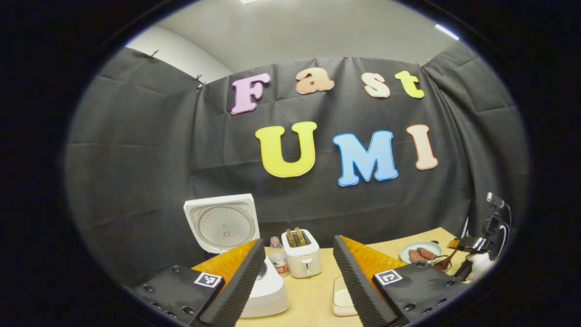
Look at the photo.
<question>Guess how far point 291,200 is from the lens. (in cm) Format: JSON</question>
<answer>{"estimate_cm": 87.2}</answer>
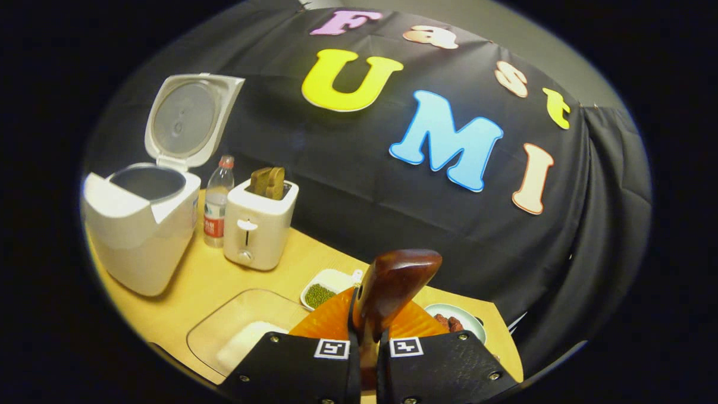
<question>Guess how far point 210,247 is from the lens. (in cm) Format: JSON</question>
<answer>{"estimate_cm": 31.8}</answer>
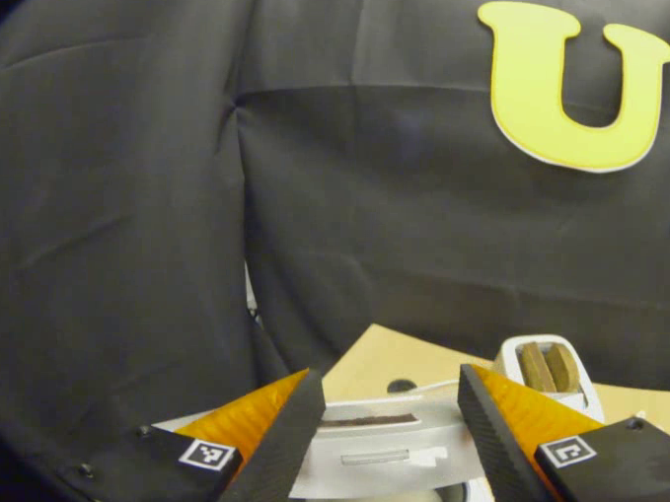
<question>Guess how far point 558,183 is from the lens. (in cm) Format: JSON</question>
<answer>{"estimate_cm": 42.4}</answer>
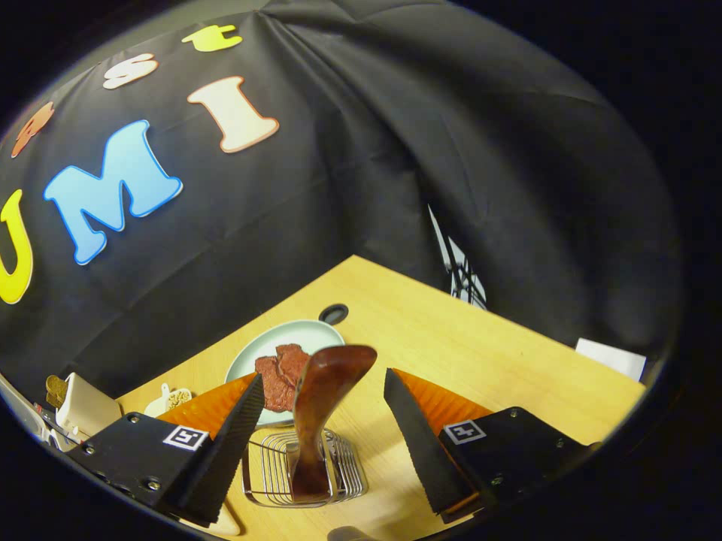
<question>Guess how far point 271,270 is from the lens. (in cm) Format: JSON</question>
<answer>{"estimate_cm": 54.2}</answer>
